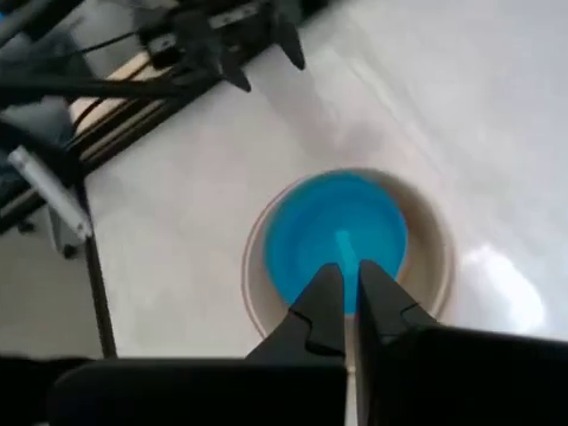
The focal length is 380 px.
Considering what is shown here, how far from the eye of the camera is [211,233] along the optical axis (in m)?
0.48

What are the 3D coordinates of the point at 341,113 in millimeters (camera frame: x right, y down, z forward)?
(70, -122, 464)

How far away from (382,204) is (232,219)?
0.730ft

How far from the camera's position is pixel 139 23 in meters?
0.33

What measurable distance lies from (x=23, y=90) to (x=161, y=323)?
336mm

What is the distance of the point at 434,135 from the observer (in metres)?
0.41

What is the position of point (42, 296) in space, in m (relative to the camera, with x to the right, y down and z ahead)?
(-0.379, 0.131, 0.595)

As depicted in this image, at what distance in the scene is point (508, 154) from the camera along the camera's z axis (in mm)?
367

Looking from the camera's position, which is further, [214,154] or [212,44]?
[214,154]

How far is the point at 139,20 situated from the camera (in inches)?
12.88

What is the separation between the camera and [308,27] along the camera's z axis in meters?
0.54

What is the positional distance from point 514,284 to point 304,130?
28.3 cm

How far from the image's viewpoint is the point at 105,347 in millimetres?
480

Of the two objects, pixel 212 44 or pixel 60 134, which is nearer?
pixel 212 44

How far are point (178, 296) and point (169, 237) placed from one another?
0.08 metres

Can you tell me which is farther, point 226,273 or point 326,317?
point 226,273

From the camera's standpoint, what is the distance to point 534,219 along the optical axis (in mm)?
336

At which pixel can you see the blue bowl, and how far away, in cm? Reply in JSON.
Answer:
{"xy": [333, 241], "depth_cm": 31.7}
